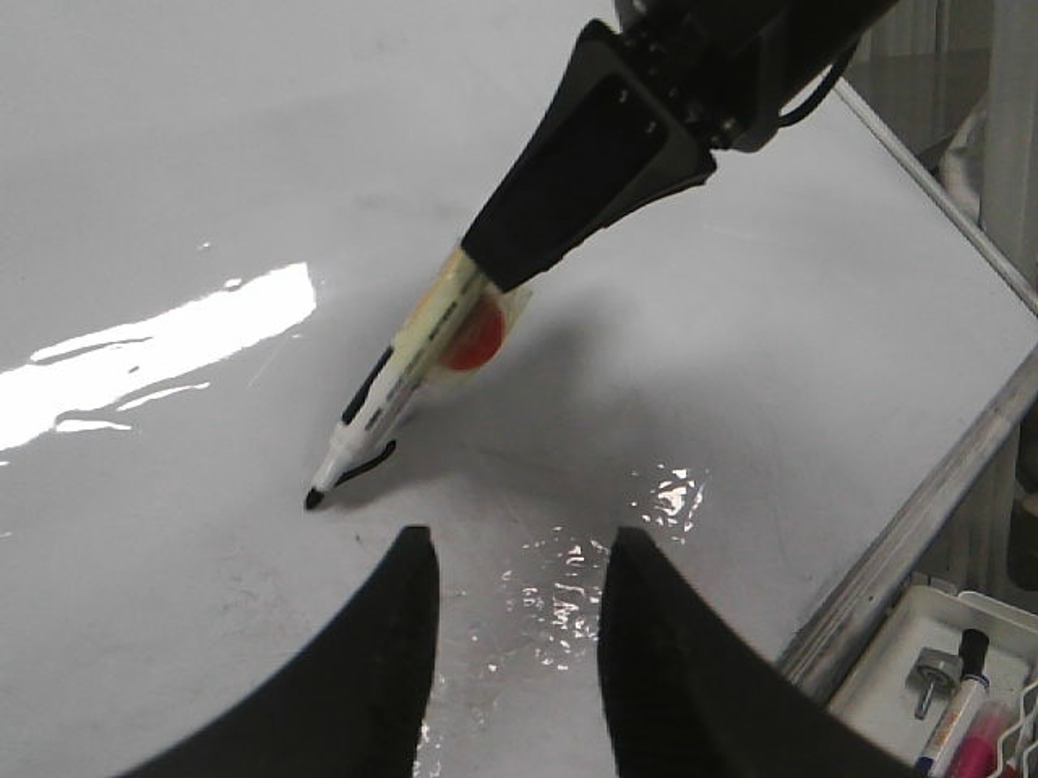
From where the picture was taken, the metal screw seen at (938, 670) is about 50 centimeters away.
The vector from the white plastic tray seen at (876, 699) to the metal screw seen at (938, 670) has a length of 4 centimeters.
